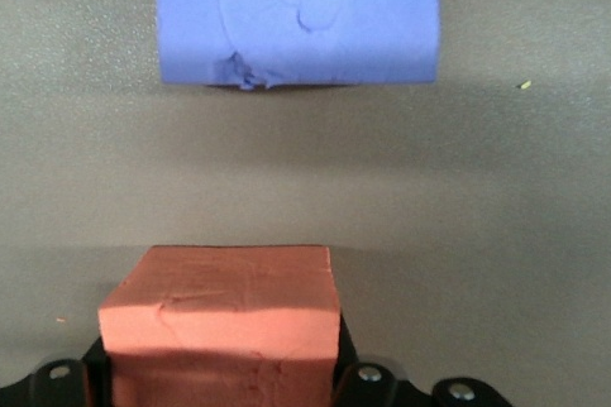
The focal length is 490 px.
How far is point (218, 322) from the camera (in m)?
0.12
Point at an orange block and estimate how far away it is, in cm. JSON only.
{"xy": [220, 335], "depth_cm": 12.0}
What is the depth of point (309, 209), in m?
0.17
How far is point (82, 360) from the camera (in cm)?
12.1
